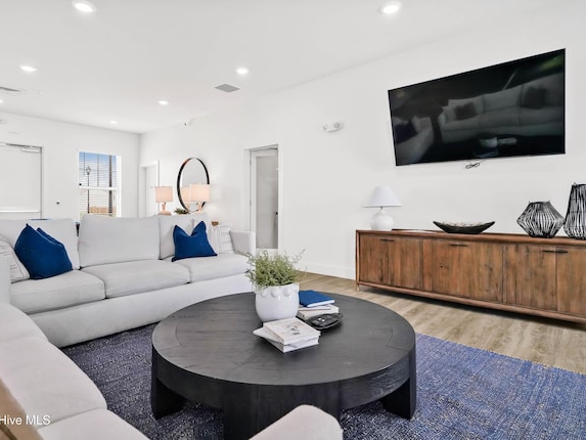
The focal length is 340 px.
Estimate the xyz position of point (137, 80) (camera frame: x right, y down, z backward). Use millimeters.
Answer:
(-2121, -1903, -4646)

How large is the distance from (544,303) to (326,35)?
122 inches

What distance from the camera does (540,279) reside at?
2.77 meters

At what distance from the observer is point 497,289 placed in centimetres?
297

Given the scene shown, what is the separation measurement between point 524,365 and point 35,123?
8121 millimetres

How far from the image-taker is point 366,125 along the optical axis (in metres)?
4.24

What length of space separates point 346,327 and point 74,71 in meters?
4.70

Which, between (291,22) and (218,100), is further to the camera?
(218,100)

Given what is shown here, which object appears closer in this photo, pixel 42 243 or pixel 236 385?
pixel 236 385

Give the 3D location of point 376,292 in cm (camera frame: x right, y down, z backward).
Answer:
(92, 80, -383)

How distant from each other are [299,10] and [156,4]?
1.22 m

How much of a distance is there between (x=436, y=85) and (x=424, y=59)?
428mm

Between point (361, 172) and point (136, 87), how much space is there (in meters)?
3.45

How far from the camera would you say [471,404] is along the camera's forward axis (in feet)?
5.25

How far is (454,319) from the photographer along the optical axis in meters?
2.91

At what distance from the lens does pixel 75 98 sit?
5378 millimetres

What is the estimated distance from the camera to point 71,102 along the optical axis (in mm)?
5576

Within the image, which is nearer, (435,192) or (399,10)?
(399,10)

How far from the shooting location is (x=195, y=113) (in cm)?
628

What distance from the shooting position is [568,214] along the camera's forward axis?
278cm

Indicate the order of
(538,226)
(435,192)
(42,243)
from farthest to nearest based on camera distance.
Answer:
(435,192), (538,226), (42,243)

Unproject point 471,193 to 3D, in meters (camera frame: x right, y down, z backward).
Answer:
(1.79, -0.26, -3.49)

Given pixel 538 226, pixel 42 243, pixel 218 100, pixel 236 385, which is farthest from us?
pixel 218 100
